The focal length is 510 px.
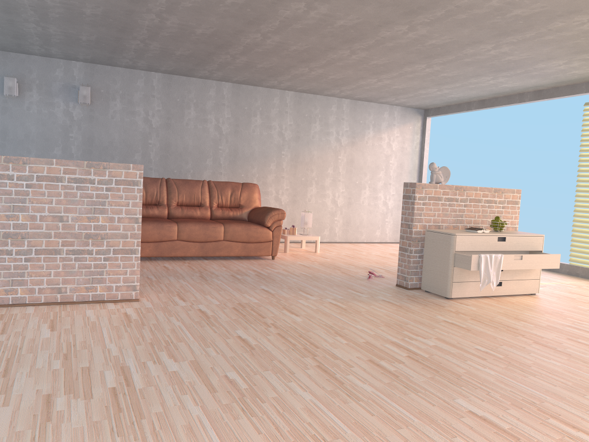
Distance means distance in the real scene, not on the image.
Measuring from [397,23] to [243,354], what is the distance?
3.30 metres

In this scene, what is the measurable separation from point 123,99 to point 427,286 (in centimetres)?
495

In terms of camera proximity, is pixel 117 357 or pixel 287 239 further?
pixel 287 239

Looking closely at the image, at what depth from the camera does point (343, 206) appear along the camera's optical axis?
8840 mm

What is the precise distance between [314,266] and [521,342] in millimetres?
3042

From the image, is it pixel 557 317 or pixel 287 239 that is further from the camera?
pixel 287 239

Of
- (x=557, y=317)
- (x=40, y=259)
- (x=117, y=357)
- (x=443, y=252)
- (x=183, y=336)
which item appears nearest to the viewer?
(x=117, y=357)

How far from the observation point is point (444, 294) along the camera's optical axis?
471 centimetres

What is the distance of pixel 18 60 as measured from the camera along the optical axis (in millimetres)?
6649

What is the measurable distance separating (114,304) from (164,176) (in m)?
3.96

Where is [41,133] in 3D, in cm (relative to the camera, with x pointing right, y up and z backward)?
(-339, 117, -683)

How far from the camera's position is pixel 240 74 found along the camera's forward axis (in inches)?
283

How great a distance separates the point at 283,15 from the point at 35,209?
8.67ft

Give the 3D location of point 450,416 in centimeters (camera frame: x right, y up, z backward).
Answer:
(68, -86, -223)

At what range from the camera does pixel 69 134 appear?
6971 millimetres

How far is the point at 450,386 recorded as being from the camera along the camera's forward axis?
2.58 m

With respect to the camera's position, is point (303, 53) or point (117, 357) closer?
point (117, 357)

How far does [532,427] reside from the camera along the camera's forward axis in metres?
2.17

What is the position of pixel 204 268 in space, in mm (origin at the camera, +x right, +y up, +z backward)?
(-987, -520, -5593)

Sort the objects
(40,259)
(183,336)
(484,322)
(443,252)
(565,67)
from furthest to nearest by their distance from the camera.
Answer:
(565,67) > (443,252) > (484,322) > (40,259) > (183,336)

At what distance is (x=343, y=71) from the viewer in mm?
6606

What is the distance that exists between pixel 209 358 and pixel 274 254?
147 inches

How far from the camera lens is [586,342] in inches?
138
